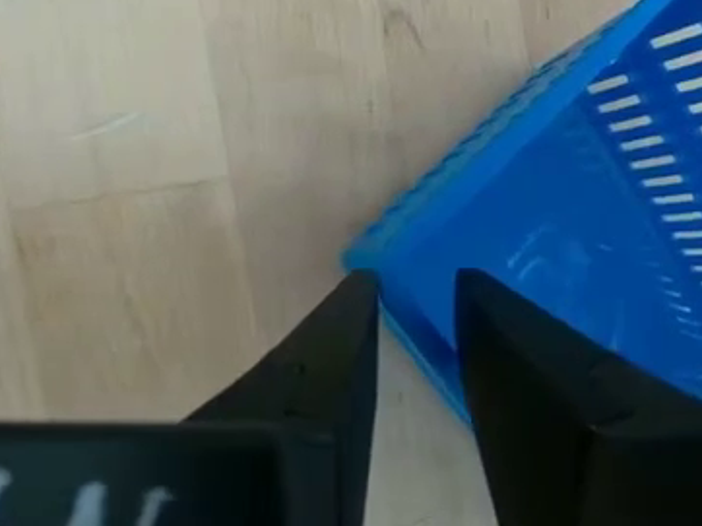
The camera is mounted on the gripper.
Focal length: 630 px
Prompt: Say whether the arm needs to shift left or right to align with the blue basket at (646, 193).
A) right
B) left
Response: A) right

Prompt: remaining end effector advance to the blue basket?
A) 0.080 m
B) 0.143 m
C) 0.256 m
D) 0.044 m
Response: A) 0.080 m

